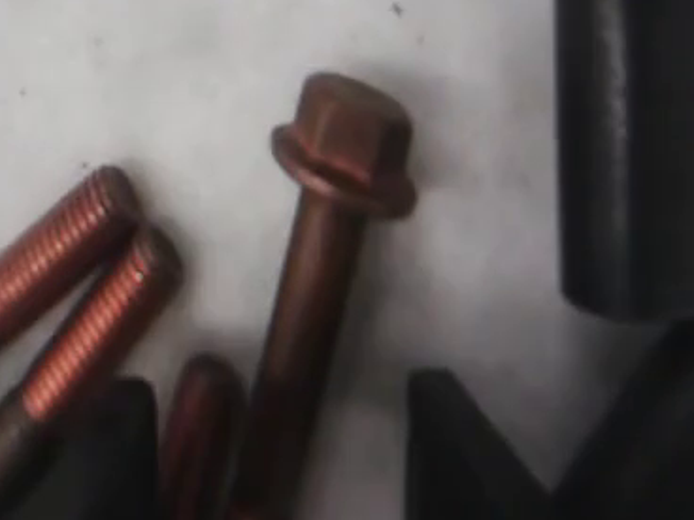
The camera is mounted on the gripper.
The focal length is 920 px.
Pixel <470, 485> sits 98 millimetres from the camera.
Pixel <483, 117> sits 115 millimetres from the camera.
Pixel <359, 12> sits 114 millimetres from the camera.
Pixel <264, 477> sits 120 millimetres from the camera.
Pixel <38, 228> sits 121 millimetres from the camera.
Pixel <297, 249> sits 113 millimetres from the camera.
